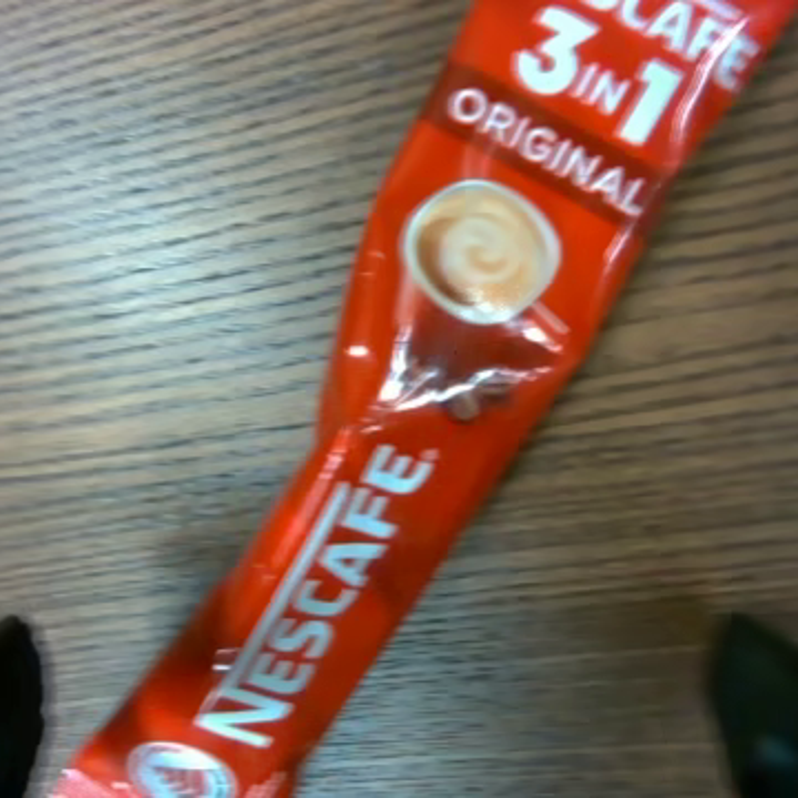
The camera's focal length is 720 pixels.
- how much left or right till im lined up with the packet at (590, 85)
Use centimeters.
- Right: 2.5 cm.
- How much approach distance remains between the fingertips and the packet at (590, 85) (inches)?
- Approx. 0.7 in.
